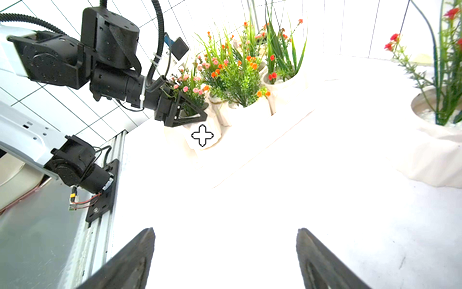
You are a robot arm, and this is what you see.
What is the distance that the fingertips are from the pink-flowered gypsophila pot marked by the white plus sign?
Around 11.5in.
